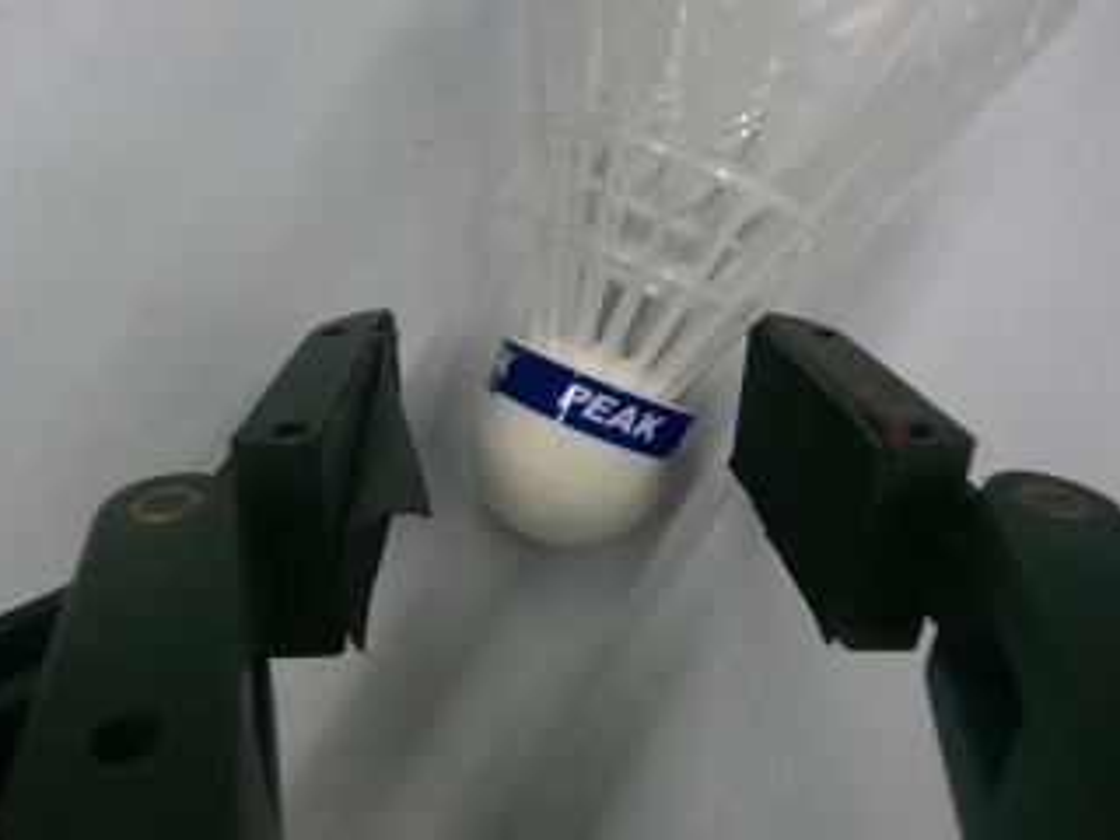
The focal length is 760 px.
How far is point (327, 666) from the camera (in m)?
0.105
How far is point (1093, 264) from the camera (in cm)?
12.2
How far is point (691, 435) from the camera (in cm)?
11.3
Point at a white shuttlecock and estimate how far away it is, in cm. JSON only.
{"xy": [740, 117], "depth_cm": 6.8}
